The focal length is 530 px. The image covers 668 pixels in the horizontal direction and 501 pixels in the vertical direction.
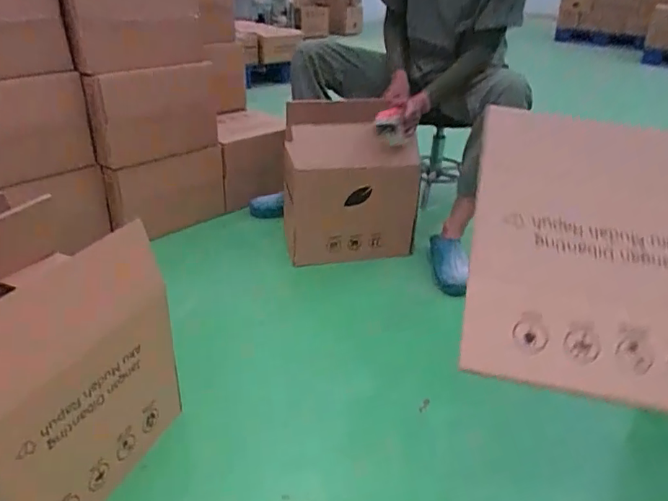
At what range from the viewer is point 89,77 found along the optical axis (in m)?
1.379

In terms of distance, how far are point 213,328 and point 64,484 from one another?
0.601m

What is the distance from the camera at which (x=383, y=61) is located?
1.909 m

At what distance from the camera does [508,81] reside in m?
1.419

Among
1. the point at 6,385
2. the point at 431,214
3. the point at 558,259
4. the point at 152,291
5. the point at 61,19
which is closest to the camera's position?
the point at 6,385

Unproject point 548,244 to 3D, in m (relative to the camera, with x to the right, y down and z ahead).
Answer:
(0.297, -0.008, 0.734)

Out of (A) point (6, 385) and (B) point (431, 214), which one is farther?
(B) point (431, 214)

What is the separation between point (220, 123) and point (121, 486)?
1287 mm

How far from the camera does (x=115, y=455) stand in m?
0.872

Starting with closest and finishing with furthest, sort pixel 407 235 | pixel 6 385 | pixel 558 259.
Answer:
pixel 6 385
pixel 558 259
pixel 407 235

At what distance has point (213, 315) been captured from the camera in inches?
54.33

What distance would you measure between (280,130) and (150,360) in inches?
44.16

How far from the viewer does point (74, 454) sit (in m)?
0.781

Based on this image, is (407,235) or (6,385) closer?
(6,385)

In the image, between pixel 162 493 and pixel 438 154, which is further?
pixel 438 154

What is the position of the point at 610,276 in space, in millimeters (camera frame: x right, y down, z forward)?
(379, 36, 728)

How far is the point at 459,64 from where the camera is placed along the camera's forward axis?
1.547 metres

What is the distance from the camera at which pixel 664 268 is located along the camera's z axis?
0.722 meters

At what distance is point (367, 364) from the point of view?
4.098 feet

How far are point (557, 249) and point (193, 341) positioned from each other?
0.900m

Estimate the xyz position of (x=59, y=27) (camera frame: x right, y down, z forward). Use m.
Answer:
(-0.686, -0.556, 1.327)

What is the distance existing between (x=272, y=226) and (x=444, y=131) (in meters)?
0.708

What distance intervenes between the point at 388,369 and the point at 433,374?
111 millimetres
